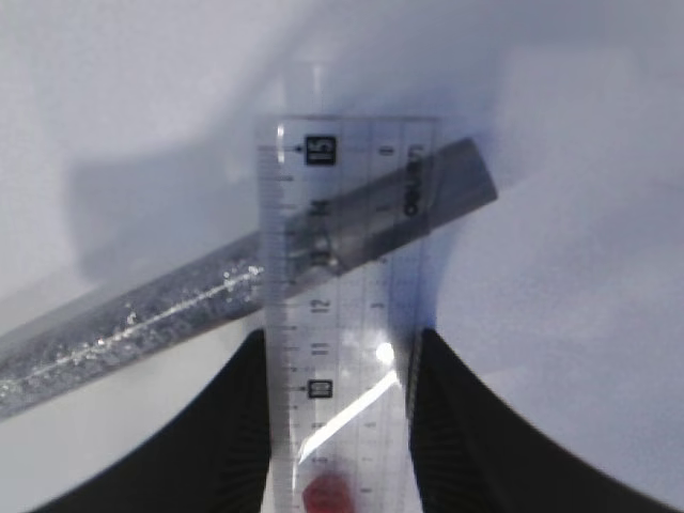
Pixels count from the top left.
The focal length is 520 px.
Is the point at (92, 195) in excess of 8 inches from the lens? (yes/no)
No

How far does the camera sit from the point at (293, 313) (inches)? Answer in a sentence.
The point at (293, 313) sits about 4.0 inches away.

Less than 1.7 inches between the lens and the point at (366, 84)? (yes/no)
No

Let me know whether the point at (88, 212) is farther from the camera than 9 inches. (yes/no)
No

What's the z-distance of the point at (189, 321) from the camera (inches)? Tell me briefly.
Close to 4.2 inches.

